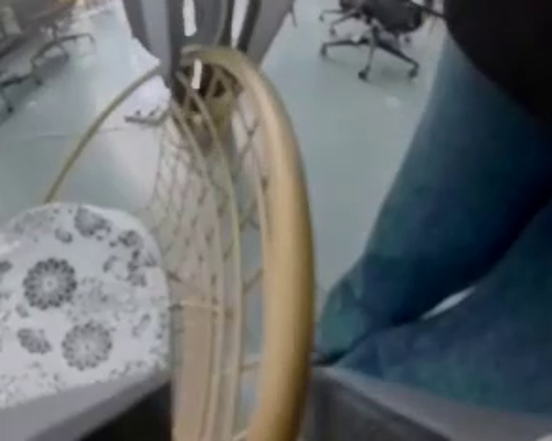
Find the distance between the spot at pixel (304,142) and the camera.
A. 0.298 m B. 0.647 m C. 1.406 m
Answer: C
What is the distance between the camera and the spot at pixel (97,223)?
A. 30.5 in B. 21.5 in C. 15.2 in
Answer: C
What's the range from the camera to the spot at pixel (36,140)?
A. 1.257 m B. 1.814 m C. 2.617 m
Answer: A
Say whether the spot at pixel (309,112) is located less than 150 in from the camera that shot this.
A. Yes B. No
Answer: A
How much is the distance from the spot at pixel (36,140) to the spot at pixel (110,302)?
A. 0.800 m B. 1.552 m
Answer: B
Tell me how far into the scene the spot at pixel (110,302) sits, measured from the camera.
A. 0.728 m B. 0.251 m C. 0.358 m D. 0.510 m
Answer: C
